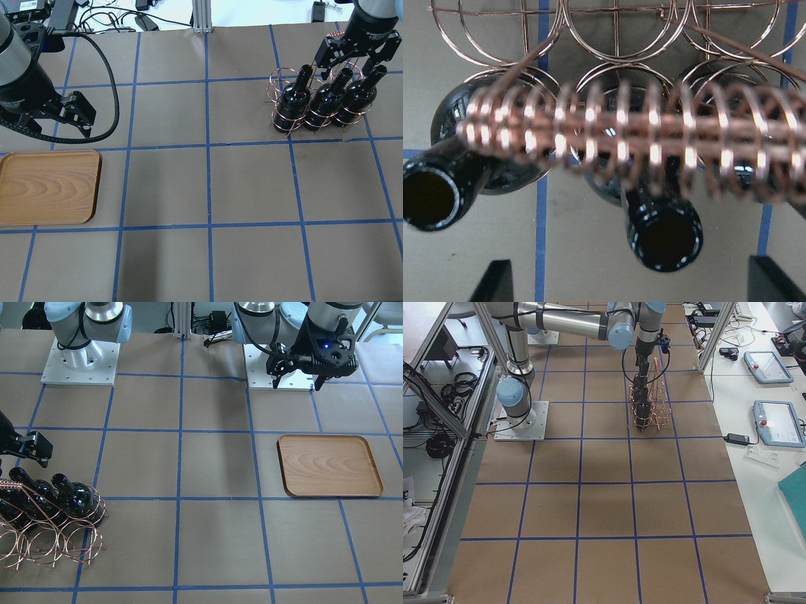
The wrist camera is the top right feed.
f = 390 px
<question>What's the depth of the outer bottles at (426,197) in this frame?</question>
<answer>0.137 meters</answer>
<question>Does the end effector need a leftward or rightward shift to align with the outer bottles at (426,197)?</question>
<answer>left</answer>
<question>The outer bottles at (426,197) relative to the end effector axis, up/down, as seen from the wrist camera?</question>
<answer>0.035 meters up</answer>
